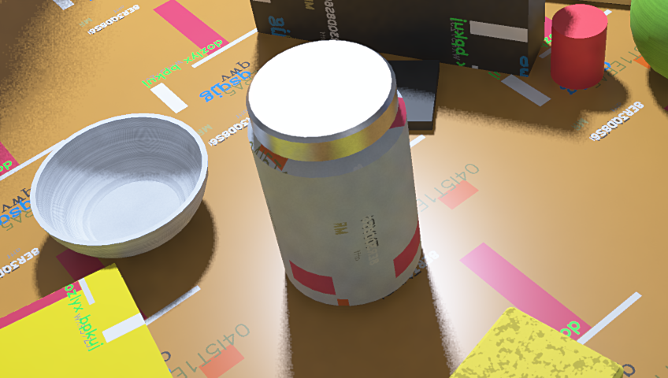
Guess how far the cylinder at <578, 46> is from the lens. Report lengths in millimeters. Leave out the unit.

560

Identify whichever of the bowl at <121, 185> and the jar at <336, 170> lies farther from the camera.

bowl

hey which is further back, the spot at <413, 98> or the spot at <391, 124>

spot at <413, 98>

